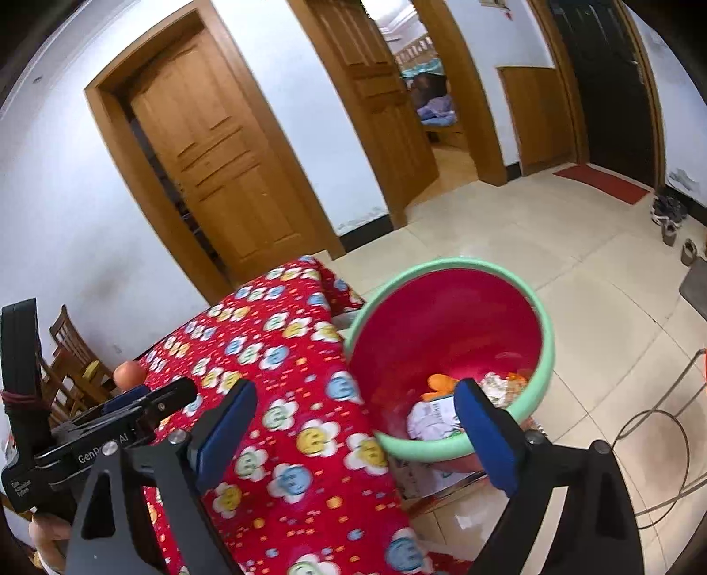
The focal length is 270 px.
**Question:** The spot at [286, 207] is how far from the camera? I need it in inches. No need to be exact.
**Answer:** 65 in.

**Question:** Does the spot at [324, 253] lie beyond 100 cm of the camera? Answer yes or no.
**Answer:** Yes.

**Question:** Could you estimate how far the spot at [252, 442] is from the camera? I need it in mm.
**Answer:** 227 mm.

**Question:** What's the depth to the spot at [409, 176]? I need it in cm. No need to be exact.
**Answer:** 189 cm.

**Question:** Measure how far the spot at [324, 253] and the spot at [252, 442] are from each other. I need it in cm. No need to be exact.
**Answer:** 166 cm.

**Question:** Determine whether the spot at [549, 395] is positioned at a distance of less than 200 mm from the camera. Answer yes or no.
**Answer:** No.

